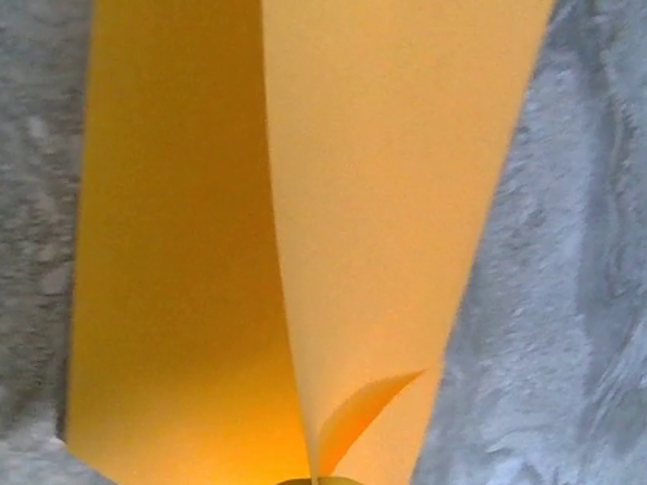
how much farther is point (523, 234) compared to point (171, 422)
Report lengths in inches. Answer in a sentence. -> Along the depth axis, point (523, 234) lies beyond point (171, 422) by 2.6 inches.
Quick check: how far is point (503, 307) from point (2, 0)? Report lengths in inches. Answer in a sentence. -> The real-world distance between point (503, 307) and point (2, 0) is approximately 5.7 inches.
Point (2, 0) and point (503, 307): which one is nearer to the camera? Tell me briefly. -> Depth-wise, of point (2, 0) and point (503, 307), the nearer is point (2, 0).
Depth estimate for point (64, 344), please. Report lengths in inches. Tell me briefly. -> Along the camera's viewing axis, point (64, 344) is 3.4 inches out.
